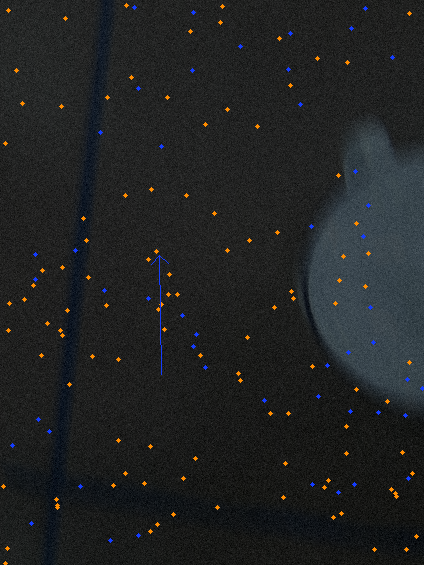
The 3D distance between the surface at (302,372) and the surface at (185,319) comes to 88 mm.
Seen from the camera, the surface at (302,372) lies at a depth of 279 mm.
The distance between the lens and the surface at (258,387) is 282 mm.
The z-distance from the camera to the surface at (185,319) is 288 mm.
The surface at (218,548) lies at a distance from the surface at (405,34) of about 375 mm.
